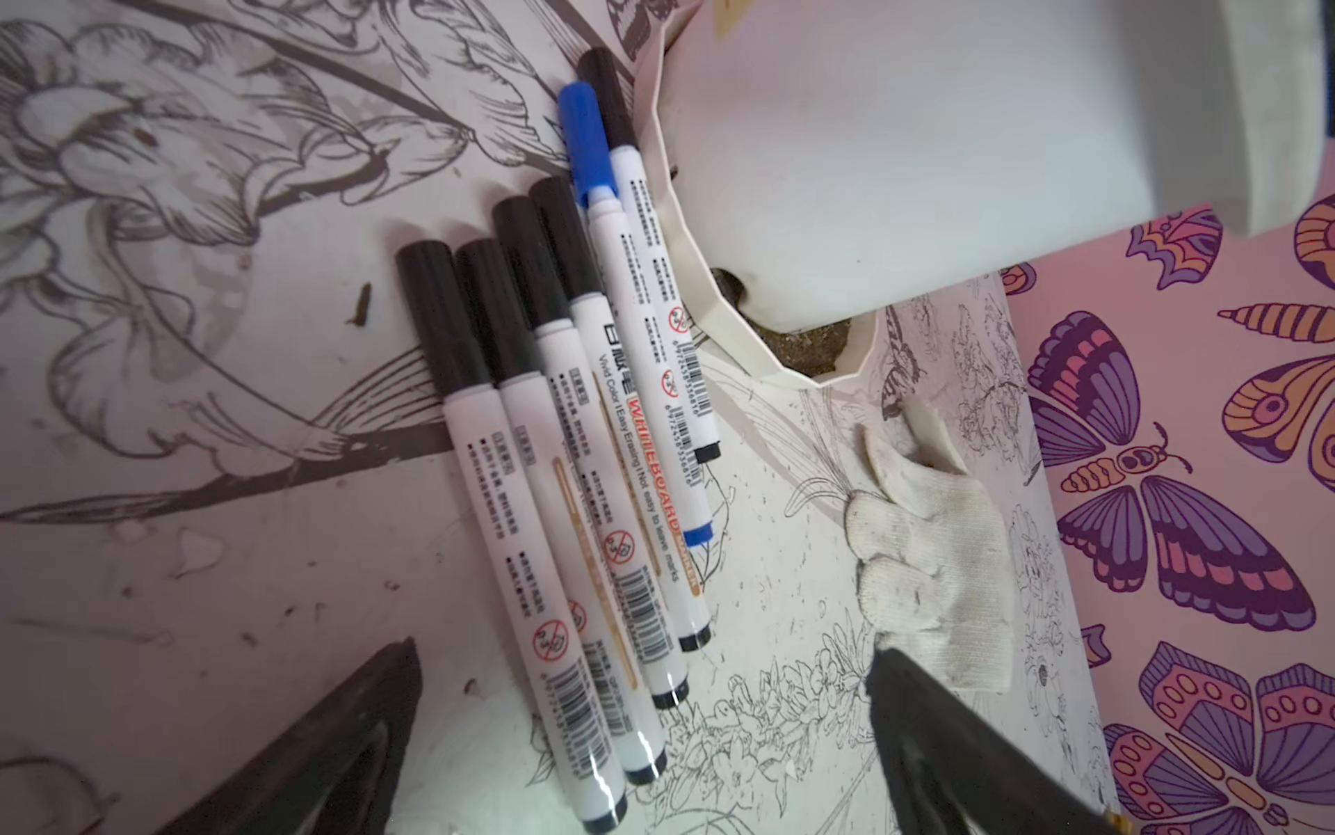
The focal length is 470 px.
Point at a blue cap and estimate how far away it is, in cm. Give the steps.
Position in the image: (586, 144)
Opposite edges: (573, 82), (596, 188)
Span in the image = √((596 − 573)² + (188 − 82)²) = 108 px
Physical span ≈ 3.5 cm
Distance = focal length × physical span ÷ span in the image = 470 × 3.5 ÷ 108 = 15.2 cm
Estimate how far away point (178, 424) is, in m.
0.086
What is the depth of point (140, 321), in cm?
8.5
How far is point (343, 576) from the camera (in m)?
0.097
